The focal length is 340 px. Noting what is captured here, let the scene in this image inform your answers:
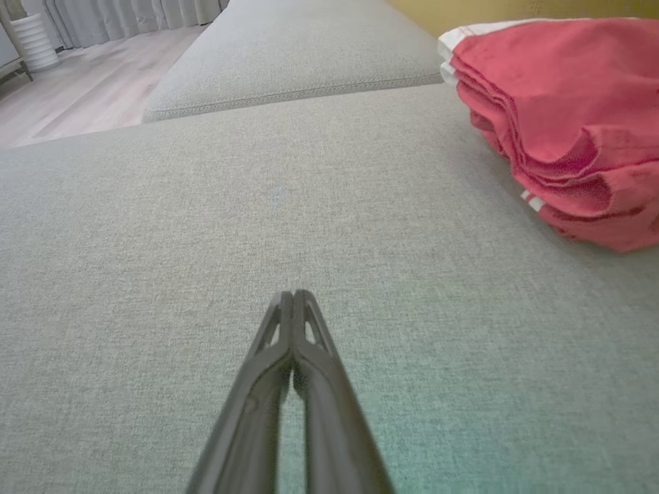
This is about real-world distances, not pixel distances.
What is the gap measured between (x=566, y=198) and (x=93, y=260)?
26.7cm

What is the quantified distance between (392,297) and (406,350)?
0.03m

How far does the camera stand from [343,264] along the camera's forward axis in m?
0.19

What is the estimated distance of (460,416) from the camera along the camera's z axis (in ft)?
0.45

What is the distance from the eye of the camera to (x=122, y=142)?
33.2cm

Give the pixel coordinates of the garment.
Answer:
(590, 124)

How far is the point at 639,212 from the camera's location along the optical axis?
0.545 ft

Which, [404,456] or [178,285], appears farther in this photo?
[178,285]

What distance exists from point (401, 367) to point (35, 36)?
3.61 m

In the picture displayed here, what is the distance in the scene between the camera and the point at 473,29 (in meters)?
0.23

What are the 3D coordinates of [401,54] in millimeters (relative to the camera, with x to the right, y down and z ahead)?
(114, -310, 583)

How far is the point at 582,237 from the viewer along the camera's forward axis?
0.613 ft

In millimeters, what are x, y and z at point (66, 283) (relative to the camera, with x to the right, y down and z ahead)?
(-159, 21, 185)

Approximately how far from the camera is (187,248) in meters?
0.20

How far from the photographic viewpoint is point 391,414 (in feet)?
0.45

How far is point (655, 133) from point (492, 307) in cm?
10.6

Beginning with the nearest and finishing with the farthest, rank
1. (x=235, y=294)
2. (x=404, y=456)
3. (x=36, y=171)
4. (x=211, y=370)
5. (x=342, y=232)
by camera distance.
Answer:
(x=404, y=456), (x=211, y=370), (x=235, y=294), (x=342, y=232), (x=36, y=171)

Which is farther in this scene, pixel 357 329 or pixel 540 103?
pixel 540 103
